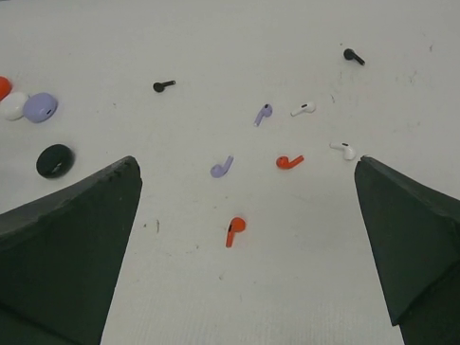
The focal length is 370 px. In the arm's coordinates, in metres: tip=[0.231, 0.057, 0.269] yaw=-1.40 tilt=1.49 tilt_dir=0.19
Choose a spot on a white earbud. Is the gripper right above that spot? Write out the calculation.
White earbud: at (348, 153)
Where the gripper would land: (306, 288)
Error right in the picture ≈ 0.060 m
Error up in the picture ≈ 0.141 m
Picture right, in the arm's axes = (cos(yaw), sin(yaw)) = (cos(-1.40), sin(-1.40)) = (0.170, -0.985)
Picture up, in the arm's axes = (-sin(yaw), cos(yaw)) = (0.985, 0.170)
Move = error right × picture right + error up × picture up = 0.060 × (0.170, -0.985) + 0.141 × (0.985, 0.170) = (0.149, -0.035) m
Target = tip + move = (0.231, 0.057) + (0.149, -0.035) = (0.380, 0.022) m
Distance to move = √(0.149² + (-0.035)²) = 0.153 m
Lined up (within 0.02 m)? 0.153 ≥ 0.02, so no
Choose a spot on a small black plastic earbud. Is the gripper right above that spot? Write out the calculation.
Small black plastic earbud: at (350, 55)
Where the gripper would land: (306, 288)
Error right in the picture ≈ 0.083 m
Error up in the picture ≈ 0.289 m
Picture right, in the arm's axes = (cos(yaw), sin(yaw)) = (cos(-1.40), sin(-1.40)) = (0.170, -0.985)
Picture up, in the arm's axes = (-sin(yaw), cos(yaw)) = (0.985, 0.170)
Move = error right × picture right + error up × picture up = 0.083 × (0.170, -0.985) + 0.289 × (0.985, 0.170) = (0.299, -0.033) m
Target = tip + move = (0.231, 0.057) + (0.299, -0.033) = (0.530, 0.024) m
Distance to move = √(0.299² + (-0.033)²) = 0.301 m
Lined up (within 0.02 m)? 0.301 ≥ 0.02, so no
